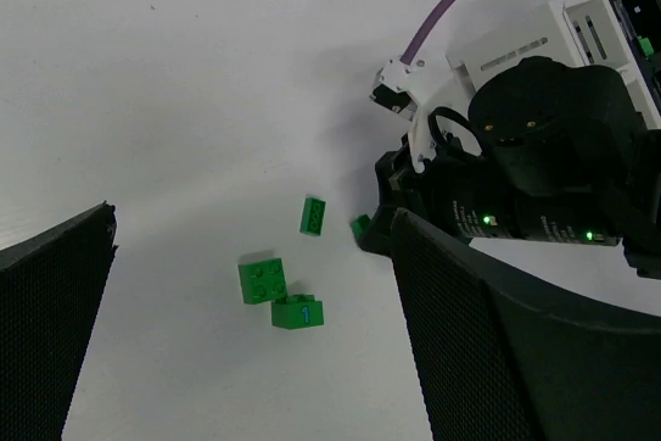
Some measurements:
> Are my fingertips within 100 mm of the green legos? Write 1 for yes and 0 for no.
0
